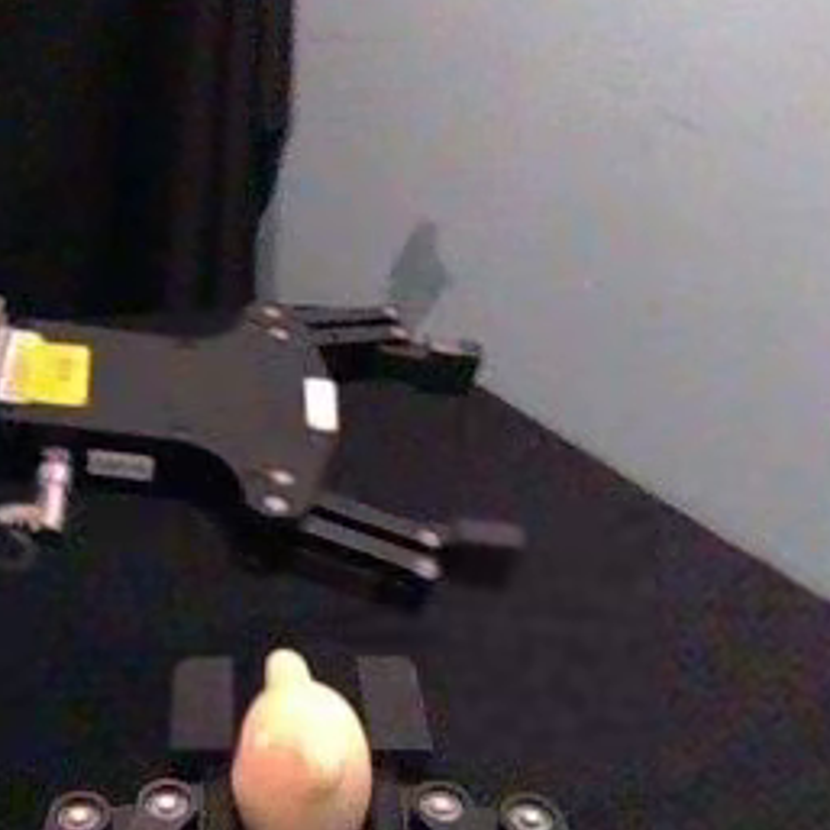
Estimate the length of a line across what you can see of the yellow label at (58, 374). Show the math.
Physical size ≈ 2.5 cm
Endpoints: (4, 364), (92, 381)
Apparent size = √((92 - 4)² + (381 - 364)²) = 90 px
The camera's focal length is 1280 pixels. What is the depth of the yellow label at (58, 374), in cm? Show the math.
Distance = focal length · physical size / apparent size = 1280 · 2.5 / 90 = 35.6 cm
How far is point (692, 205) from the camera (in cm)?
61.4
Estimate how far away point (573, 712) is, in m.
0.460
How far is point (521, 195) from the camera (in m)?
0.737
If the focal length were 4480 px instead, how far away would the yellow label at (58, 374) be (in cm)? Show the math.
Distance = focal length · physical size / apparent size = 4480 · 2.5 / 90 = 124.4 cm
